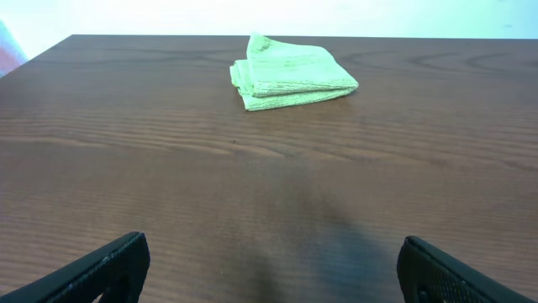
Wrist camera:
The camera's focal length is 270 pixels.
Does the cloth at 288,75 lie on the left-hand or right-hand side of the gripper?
right
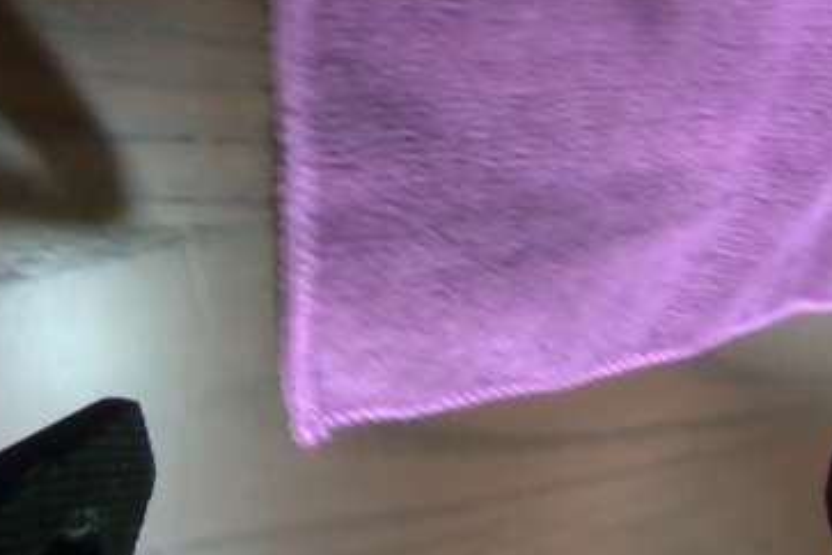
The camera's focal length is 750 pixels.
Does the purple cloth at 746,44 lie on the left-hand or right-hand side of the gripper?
right
